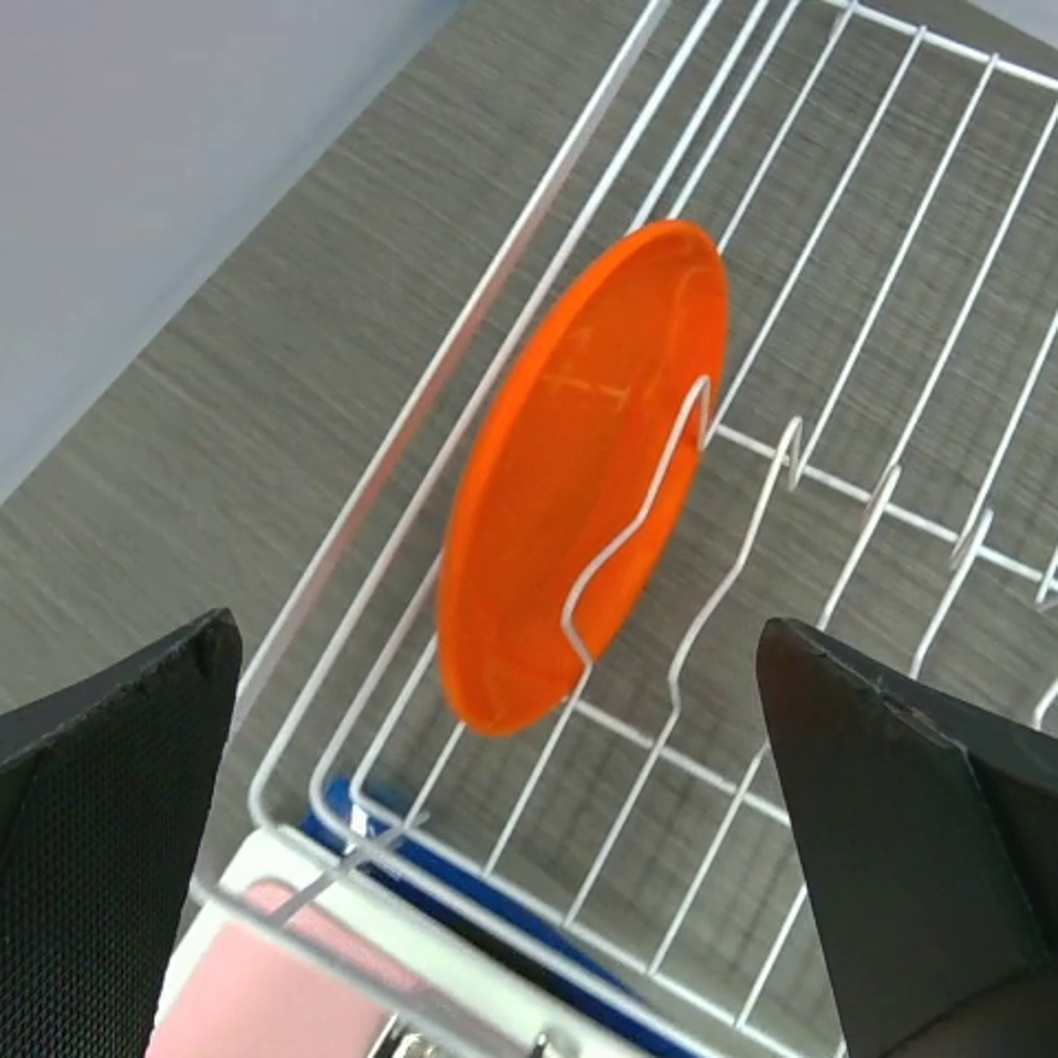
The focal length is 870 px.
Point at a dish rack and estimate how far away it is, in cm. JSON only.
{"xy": [962, 468], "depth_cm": 31.5}
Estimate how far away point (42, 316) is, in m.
0.324
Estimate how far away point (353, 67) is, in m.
0.378
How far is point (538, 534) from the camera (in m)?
0.240
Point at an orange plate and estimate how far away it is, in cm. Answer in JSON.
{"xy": [576, 430], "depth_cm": 24.0}
